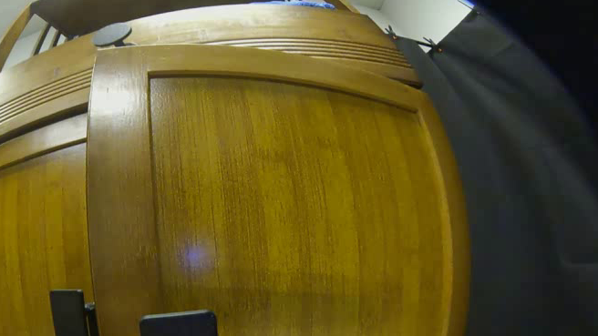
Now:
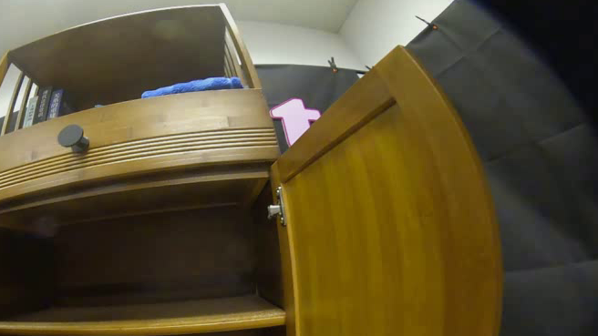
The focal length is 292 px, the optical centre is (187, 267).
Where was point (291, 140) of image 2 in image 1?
hidden
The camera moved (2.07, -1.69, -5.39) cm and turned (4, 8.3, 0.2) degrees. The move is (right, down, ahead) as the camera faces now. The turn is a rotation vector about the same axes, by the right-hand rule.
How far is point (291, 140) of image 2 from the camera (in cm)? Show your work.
In image 1: hidden, so can't triangulate
Depth by eye ≈ 33.5 cm
